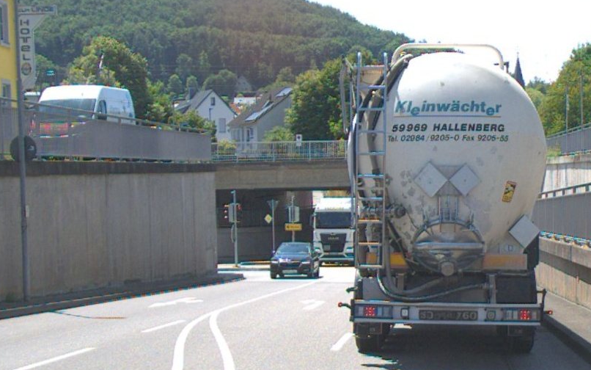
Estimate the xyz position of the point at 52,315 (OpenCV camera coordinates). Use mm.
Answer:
(-4877, 2539, 24859)

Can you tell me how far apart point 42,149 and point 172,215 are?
13623 mm

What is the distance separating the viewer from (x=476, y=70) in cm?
1428

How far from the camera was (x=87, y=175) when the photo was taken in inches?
1293

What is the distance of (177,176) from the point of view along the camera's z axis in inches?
1737

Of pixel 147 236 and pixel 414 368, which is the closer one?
pixel 414 368

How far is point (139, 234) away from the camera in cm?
3856

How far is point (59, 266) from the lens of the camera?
30.6m

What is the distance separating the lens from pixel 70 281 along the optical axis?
1236 inches

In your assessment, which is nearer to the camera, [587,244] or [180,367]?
[180,367]

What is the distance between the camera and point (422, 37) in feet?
47.9

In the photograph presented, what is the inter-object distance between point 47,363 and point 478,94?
6.23 m

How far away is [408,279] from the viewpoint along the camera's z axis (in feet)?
55.3

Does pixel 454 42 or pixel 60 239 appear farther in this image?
pixel 60 239

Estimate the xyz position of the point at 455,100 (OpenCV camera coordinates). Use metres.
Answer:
(1.91, -0.97, 14.10)

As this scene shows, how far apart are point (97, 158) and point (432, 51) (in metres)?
20.7

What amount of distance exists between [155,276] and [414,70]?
2694 centimetres

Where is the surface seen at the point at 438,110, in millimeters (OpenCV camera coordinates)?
(1698, -849, 14073)

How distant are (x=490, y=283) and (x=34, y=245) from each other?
16976mm

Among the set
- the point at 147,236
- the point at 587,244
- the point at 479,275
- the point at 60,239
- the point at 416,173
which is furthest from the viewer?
the point at 147,236

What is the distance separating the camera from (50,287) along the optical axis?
97.9 feet

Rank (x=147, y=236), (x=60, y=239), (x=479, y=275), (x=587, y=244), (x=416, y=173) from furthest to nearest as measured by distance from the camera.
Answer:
(x=147, y=236)
(x=60, y=239)
(x=587, y=244)
(x=479, y=275)
(x=416, y=173)

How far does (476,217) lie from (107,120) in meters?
25.2
